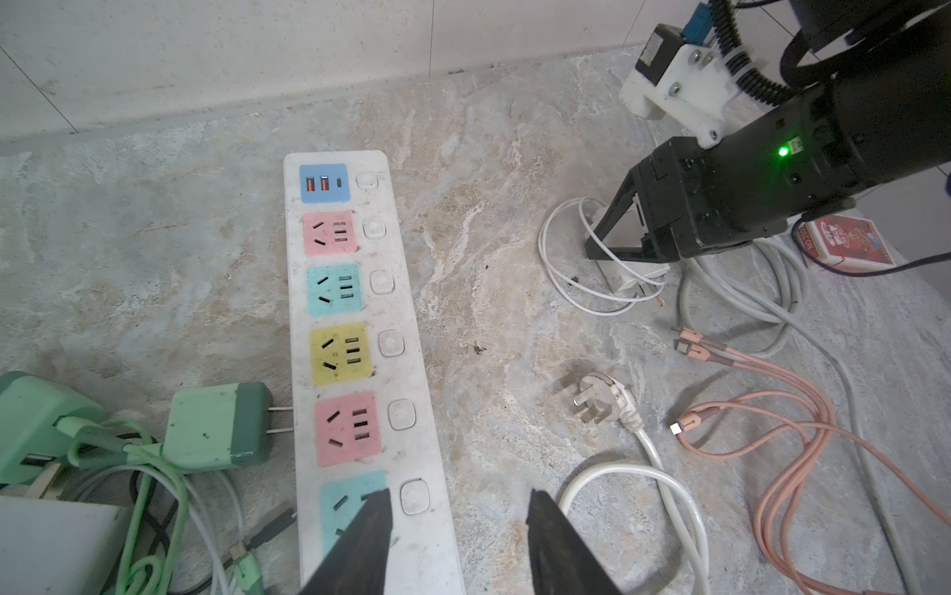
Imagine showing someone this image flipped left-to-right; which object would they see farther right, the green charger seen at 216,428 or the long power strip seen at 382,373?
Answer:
the green charger
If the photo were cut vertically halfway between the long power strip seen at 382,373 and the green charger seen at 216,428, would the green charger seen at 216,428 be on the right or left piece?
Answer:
left
